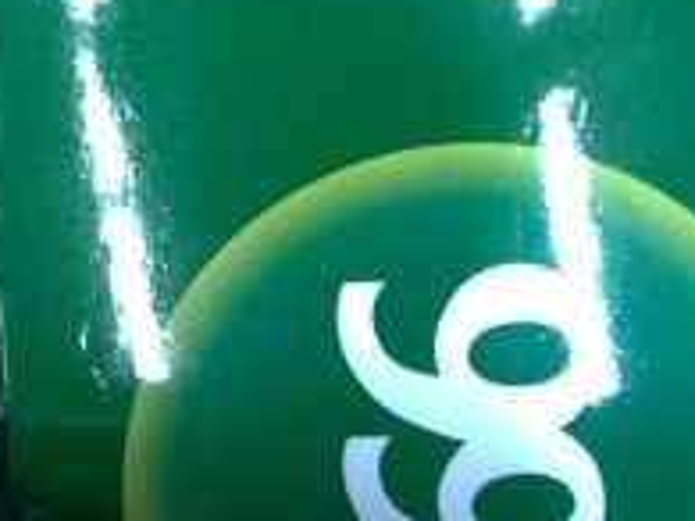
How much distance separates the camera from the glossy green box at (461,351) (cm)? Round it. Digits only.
6
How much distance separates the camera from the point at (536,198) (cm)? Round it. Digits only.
6
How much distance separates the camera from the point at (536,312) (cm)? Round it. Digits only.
6
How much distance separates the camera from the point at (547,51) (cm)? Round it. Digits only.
6
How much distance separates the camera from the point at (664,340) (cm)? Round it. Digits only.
6
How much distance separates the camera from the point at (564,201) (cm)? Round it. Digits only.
6
